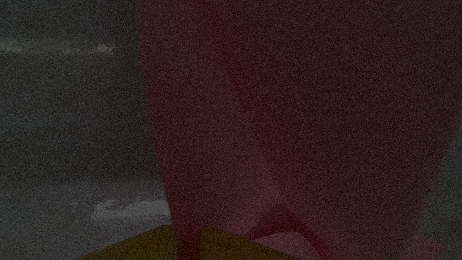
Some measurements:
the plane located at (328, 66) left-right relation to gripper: Right.
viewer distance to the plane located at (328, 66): 10.8 cm.
